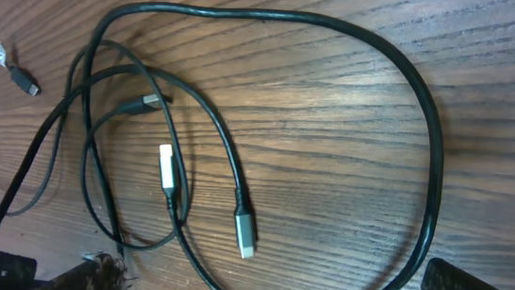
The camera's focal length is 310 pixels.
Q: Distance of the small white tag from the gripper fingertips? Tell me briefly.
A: My estimate: 30.1 cm.
